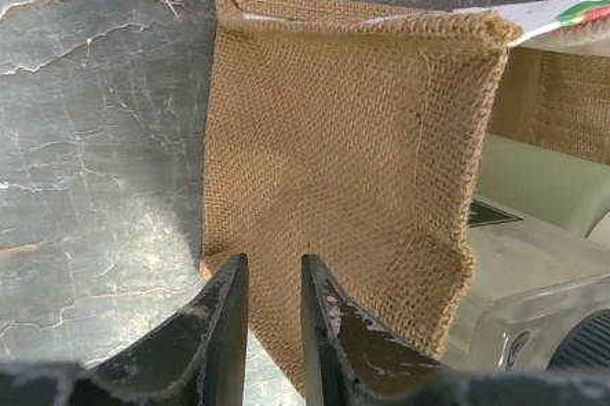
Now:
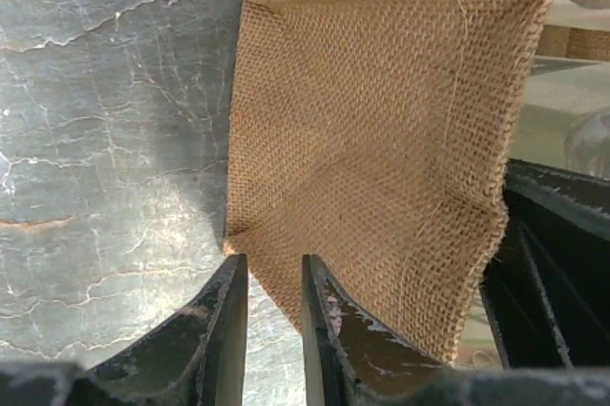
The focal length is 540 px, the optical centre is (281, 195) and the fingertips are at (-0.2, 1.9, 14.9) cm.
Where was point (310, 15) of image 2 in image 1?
[283, 44]
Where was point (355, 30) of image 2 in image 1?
[326, 64]
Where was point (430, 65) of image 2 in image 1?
[398, 105]
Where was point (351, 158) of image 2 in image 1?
[318, 187]
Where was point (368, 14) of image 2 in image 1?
[337, 50]
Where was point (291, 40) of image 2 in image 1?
[264, 66]
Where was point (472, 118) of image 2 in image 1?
[437, 163]
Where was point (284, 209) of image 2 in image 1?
[257, 232]
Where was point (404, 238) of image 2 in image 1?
[377, 272]
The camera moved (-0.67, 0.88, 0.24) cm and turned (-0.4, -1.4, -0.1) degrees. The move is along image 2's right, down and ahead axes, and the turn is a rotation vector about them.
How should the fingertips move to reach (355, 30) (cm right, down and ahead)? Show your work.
In image 1: (326, 64)
Lens distortion: small
Without the rotation = (326, 64) rotated by (0.4, 1.4, 0.1) degrees = (340, 60)
Shift in y = 60 − 30 = 30 px
Pixels from centre = 60 − 195 = -135 px
Depth = (focal length × move down − pixels from centre × move ahead) / shift = (540 × 0.88 − (-135) × 0.24) / 30 = (475.2 − (-32.4)) / 30 = 507.6 / 30 = 16.9 cm
Right of the camera = (x − centre x) × depth / focal length = (355 − 281) × 16.9 / 540 = 2.3 cm
Down from the camera = (y − centre y) × depth / focal length = (30 − 195) × 16.9 / 540 = -5.2 cm
From the fingertips = (right, down, depth) − fingertips = (2.3, -5.2, 16.9) − (-0.2, 1.9, 14.9) = (2.5, -7.1, 2.0) cm
If I closed now, would that point be between the fingertips? no
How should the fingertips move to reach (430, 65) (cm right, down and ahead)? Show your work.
In image 1: (398, 105)
Lens distortion: small
Without the rotation = (398, 105) rotated by (0.4, 1.4, 0.1) degrees = (412, 101)
Shift in y = 101 − 65 = 36 px
Pixels from centre = 101 − 195 = -94 px
Depth = (focal length × move down − pixels from centre × move ahead) / shift = (540 × 0.88 − (-94) × 0.24) / 36 = (475.2 − (-22.56)) / 36 = 497.76 / 36 = 13.8 cm
Right of the camera = (x − centre x) × depth / focal length = (430 − 281) × 13.8 / 540 = 3.8 cm
Down from the camera = (y − centre y) × depth / focal length = (65 − 195) × 13.8 / 540 = -3.3 cm
From the fingertips = (right, down, depth) − fingertips = (3.8, -3.3, 13.8) − (-0.2, 1.9, 14.9) = (4.0, -5.2, -1.1) cm
If I closed now, would that point be between the fingertips? no
